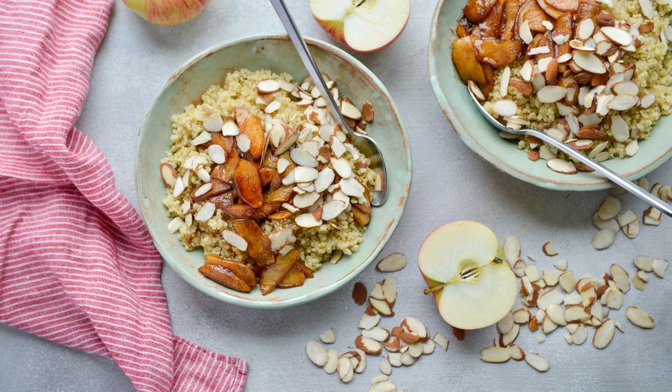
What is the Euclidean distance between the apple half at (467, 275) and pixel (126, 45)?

Estimated: 0.296 m.

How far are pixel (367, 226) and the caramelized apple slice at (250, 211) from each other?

Around 0.083 m, point to point.

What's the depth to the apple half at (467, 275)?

0.466 m from the camera.

